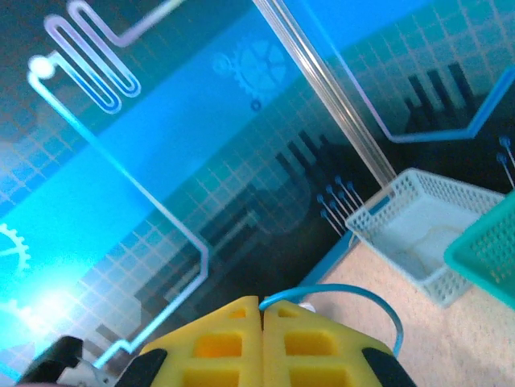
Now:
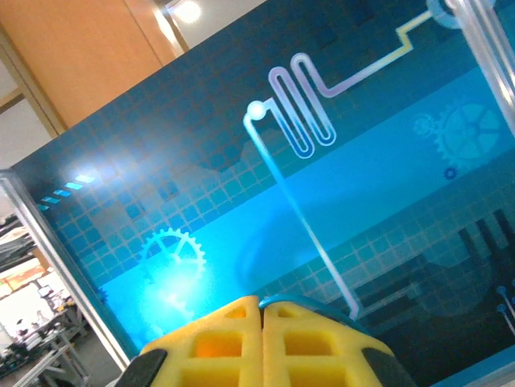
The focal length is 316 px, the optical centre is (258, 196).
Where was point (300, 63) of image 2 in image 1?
[80, 11]
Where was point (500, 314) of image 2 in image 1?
[324, 219]
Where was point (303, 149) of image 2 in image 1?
[109, 103]
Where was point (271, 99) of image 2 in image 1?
[56, 53]
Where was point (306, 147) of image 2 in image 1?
[112, 100]
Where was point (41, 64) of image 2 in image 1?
out of view
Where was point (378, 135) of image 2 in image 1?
[182, 79]
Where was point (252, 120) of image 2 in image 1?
[40, 79]
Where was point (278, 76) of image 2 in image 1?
[58, 26]
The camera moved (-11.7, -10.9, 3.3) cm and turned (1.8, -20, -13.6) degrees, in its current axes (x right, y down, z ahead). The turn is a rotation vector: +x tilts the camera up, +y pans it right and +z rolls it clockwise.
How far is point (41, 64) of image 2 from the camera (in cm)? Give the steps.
Same point in image 1: out of view, so can't triangulate
Depth by eye ≈ 156.0 cm
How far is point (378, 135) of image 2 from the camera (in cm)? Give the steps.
Same point in image 1: (182, 79)
Lens distortion: small
Corrected for the turn = (182, 79) rotated by (-1.8, 20, 13.6) degrees = (321, 90)
Parallax in x = 321 - 378 = -57 px
Pixels from centre = 321 - 258 = 63 px
Depth = (focal length * move right - pixels from centre * move ahead) / parallax = (316 * (-11.7) - 63 * 3.3) / (-57) = (-3697.2 - 207.9) / (-57) = -3905.1 / (-57) = 68.5 cm
